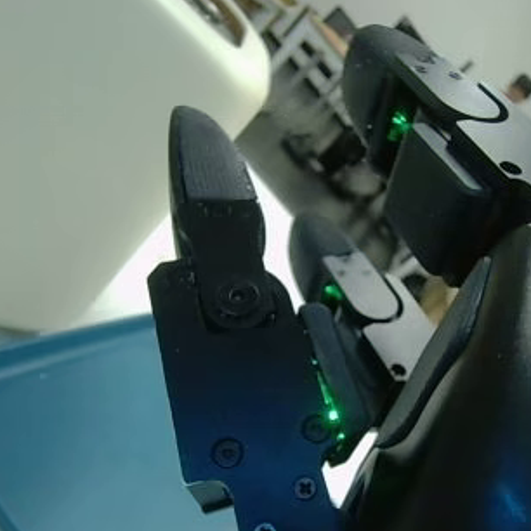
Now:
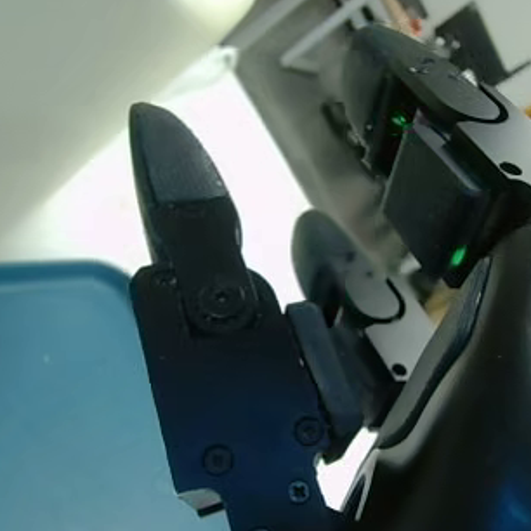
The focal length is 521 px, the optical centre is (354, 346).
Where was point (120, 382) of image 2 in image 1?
hidden
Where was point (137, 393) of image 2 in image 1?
hidden
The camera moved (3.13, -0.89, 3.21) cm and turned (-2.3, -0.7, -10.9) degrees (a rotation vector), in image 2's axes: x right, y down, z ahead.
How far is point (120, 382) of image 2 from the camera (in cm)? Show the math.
Same point in image 1: hidden, so can't triangulate
Depth by eye: about 26.9 cm
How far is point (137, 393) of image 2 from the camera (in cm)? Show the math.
Same point in image 1: hidden, so can't triangulate
Depth by eye: about 27.5 cm
